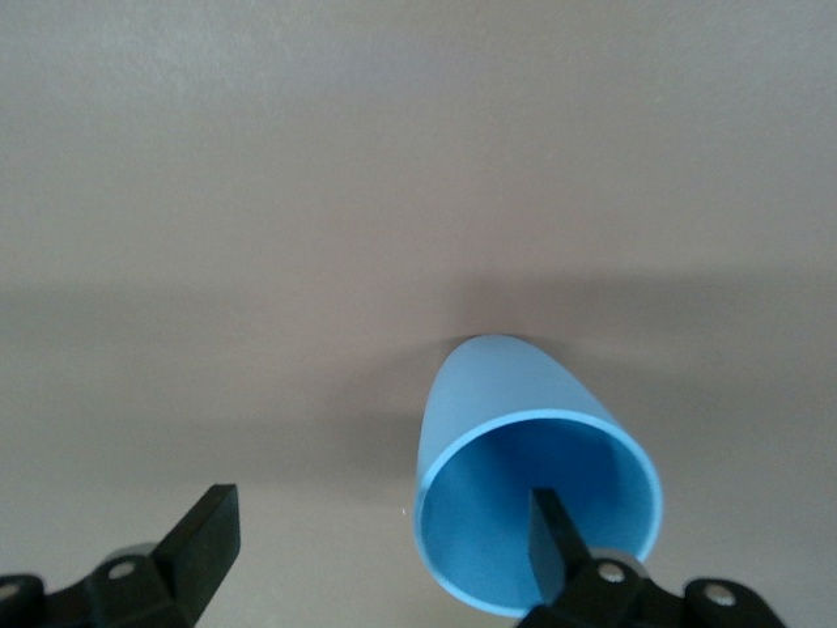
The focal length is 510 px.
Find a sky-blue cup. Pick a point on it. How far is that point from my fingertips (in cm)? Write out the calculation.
Where the fingertips would meet: pixel (388, 500), depth ≈ 16.4 cm
Sky-blue cup: pixel (472, 503), depth ≈ 20.8 cm
Forward = object depth − fingertip depth = 20.8 − 16.4 = 4.4 cm
Right of the fingertips ≈ 3.2 cm
Down from the fingertips ≈ 1.7 cm
Distance = √(forward² + right² + down²) = √(4.4² + 3.2² + 1.7²) = 5.7 cm
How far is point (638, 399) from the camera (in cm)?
25.8
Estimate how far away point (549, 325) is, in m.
0.25
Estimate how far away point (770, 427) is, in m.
0.26
